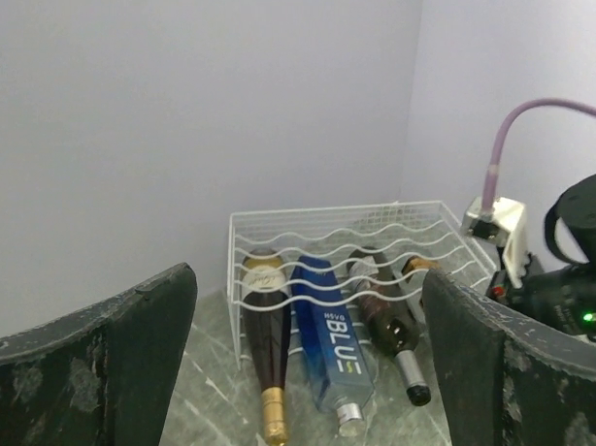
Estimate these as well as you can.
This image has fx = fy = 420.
Question: Going from the black cap at (418, 393) to the gold cap at (276, 433), what are the camera-frame left/right, up/down and forward/back distances?
A. left: 0.172 m; down: 0.030 m; back: 0.041 m
B. right: 0.172 m; up: 0.030 m; back: 0.041 m
C. left: 0.172 m; up: 0.030 m; back: 0.041 m
D. right: 0.172 m; down: 0.030 m; back: 0.041 m
Answer: A. left: 0.172 m; down: 0.030 m; back: 0.041 m

Question: In the direction the gripper is pointing, would moving 0.14 m leave the fingertips short of the blue bottle at (342, 385)?
A. No
B. Yes
Answer: A. No

Question: Based on the image, should the gripper go left or right to approach the blue bottle at (342, 385)?
A. right
B. left
Answer: A. right

